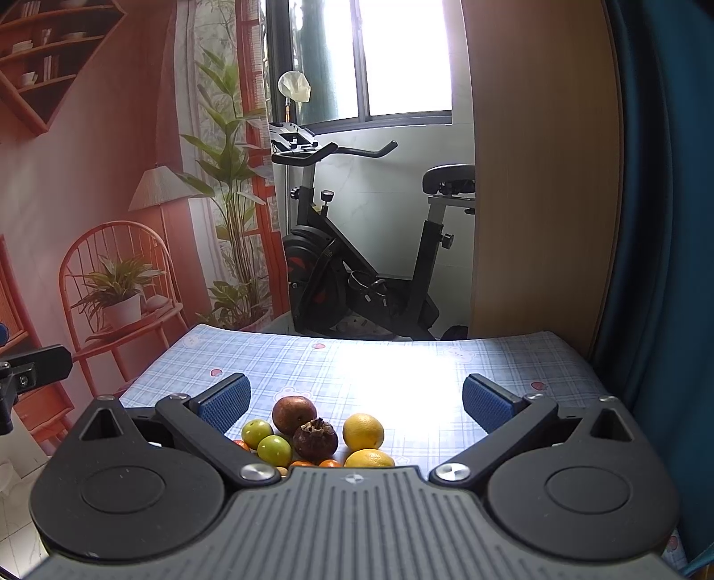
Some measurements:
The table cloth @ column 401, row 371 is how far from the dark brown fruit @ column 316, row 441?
23.6 cm
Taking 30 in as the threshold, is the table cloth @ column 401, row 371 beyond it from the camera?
no
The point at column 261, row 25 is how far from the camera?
97.4 cm
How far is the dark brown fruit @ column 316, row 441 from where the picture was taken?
39.4 cm
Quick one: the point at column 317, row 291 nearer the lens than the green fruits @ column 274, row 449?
no
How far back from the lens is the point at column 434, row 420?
46.4 cm
